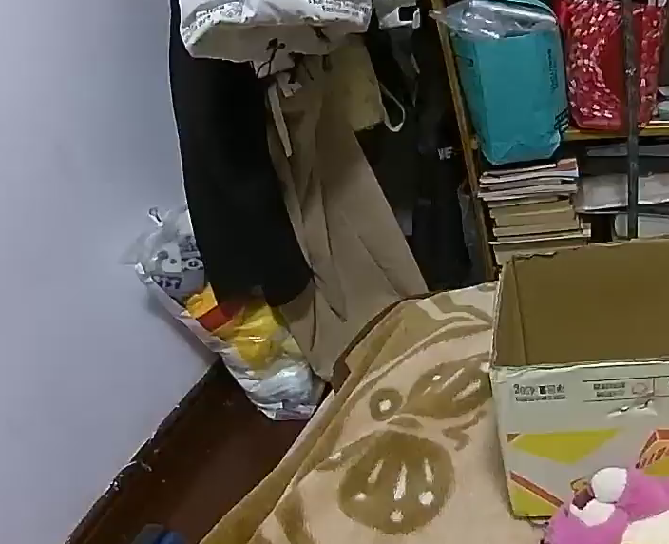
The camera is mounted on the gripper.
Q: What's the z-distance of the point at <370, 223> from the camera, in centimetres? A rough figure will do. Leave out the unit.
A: 113
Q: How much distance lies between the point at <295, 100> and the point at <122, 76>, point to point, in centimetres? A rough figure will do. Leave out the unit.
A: 39
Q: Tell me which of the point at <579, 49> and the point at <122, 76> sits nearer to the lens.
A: point at <579, 49>
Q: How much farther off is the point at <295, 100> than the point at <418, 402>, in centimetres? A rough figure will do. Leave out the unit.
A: 54
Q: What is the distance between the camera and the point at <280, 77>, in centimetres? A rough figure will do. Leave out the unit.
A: 99
